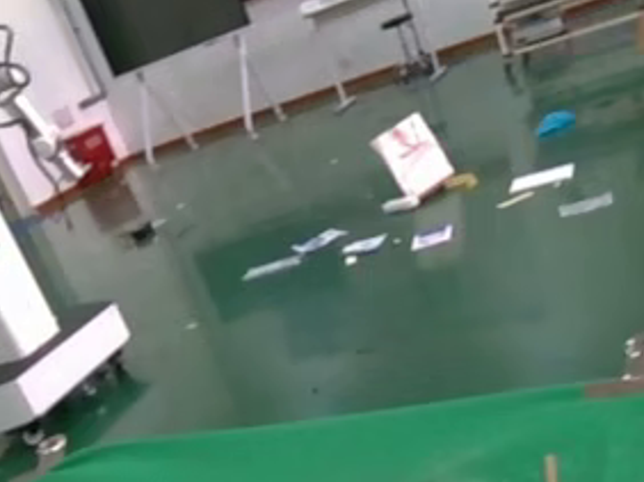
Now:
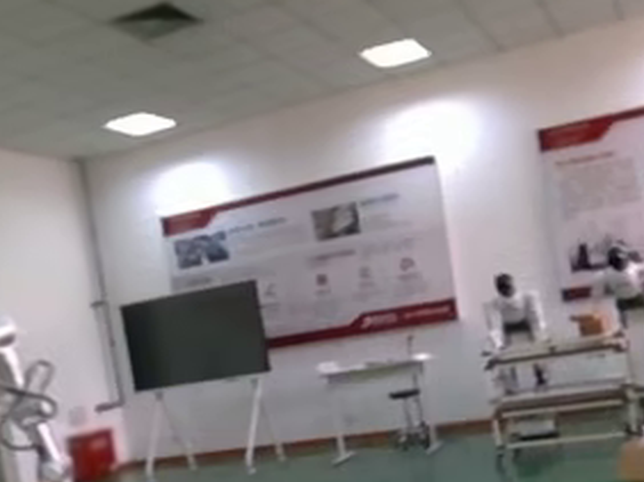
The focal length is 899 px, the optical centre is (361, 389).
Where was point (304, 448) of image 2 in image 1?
[304, 104]
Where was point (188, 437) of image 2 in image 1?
[181, 117]
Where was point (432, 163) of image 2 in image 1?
out of view
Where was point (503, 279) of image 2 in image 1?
out of view
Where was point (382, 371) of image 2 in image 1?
out of view
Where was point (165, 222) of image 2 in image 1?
out of view
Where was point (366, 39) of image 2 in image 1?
out of view
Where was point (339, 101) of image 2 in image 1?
out of view
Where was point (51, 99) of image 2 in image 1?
out of view
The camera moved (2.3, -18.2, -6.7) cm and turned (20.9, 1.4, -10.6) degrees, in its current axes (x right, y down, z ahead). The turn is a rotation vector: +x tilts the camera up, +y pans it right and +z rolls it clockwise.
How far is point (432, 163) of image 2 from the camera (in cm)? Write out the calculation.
Same point in image 1: out of view, so can't triangulate
Depth: about 807.5 cm
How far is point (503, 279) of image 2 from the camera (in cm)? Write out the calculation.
Same point in image 1: out of view, so can't triangulate
Depth: about 719.7 cm
